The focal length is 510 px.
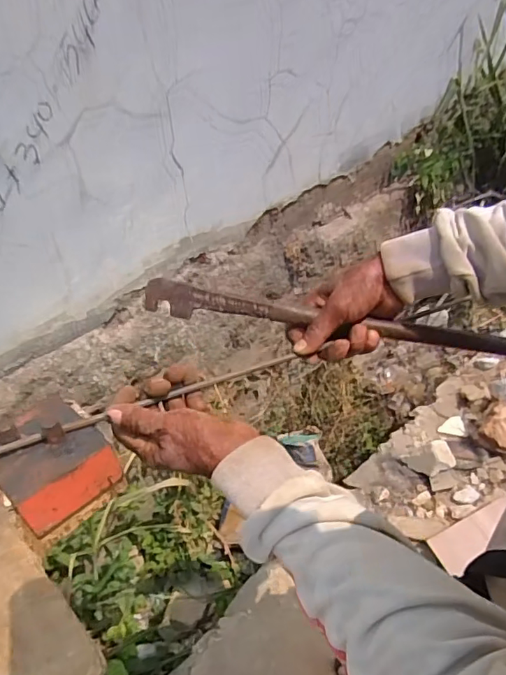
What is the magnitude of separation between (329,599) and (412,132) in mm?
2416

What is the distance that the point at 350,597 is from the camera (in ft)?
1.061

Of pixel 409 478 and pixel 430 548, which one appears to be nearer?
pixel 430 548

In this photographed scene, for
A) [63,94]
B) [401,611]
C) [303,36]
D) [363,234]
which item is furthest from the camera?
[363,234]

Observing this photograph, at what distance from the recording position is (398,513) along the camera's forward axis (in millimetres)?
1411

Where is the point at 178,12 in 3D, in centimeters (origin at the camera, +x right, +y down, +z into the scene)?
(-18.2, -79.0, 134.5)

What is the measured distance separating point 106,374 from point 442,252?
1242 mm

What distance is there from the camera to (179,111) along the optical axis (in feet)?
4.773

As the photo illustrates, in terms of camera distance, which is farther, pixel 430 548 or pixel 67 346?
pixel 67 346

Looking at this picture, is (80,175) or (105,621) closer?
(80,175)

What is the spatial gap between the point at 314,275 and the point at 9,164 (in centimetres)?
121.4

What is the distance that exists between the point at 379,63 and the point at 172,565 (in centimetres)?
202.5

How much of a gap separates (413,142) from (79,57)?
1620 mm

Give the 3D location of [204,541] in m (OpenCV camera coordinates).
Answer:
(-0.183, 0.772, 1.879)

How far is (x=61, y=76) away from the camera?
1180mm

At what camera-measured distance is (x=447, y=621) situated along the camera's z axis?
30.1cm

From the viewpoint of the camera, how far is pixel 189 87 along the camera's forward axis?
56.83 inches

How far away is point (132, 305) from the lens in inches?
63.42

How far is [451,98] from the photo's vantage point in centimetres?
243.2

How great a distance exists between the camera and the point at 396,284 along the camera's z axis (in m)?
0.514

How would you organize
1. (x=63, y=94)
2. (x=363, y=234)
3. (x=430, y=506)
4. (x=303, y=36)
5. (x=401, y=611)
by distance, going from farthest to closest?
(x=363, y=234), (x=303, y=36), (x=430, y=506), (x=63, y=94), (x=401, y=611)

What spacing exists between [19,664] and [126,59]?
1313 mm

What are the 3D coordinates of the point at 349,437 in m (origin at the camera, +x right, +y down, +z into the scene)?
(0.394, 0.415, 2.076)
